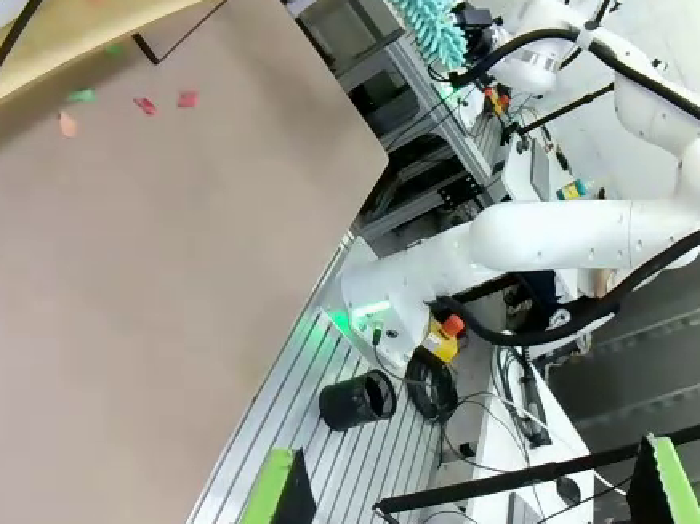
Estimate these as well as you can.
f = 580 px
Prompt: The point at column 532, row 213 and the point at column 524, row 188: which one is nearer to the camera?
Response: the point at column 532, row 213

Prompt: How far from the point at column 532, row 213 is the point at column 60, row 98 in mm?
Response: about 668 millimeters

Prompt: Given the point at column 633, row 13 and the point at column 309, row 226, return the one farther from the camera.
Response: the point at column 633, row 13

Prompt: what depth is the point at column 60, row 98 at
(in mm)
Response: about 572 millimeters

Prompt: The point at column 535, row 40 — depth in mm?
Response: about 881 millimeters

